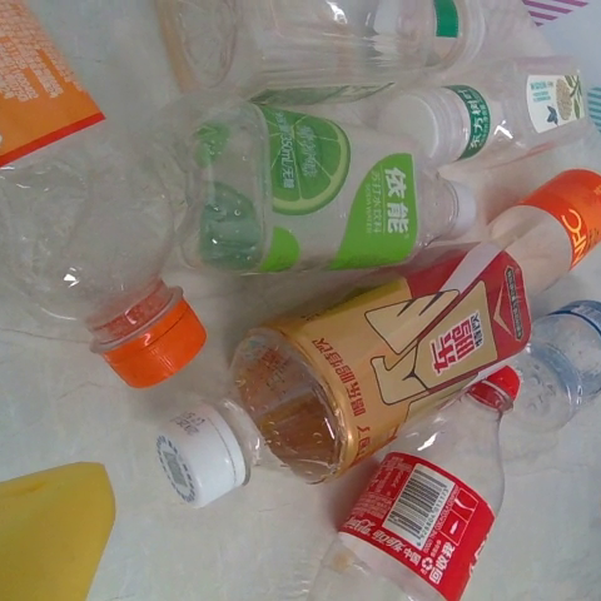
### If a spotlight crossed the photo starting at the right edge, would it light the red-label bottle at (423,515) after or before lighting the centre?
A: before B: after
A

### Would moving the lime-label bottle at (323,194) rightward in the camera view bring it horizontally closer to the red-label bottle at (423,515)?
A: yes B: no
A

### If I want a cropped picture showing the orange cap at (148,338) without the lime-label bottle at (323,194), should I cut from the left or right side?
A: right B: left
A

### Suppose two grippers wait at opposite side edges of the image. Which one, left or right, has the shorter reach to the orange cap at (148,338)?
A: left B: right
A

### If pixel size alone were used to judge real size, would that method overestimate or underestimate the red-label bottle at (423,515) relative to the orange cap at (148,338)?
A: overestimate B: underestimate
B

